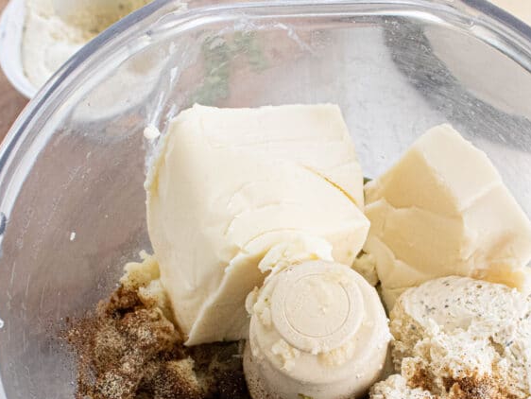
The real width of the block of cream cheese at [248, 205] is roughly 8 cm.
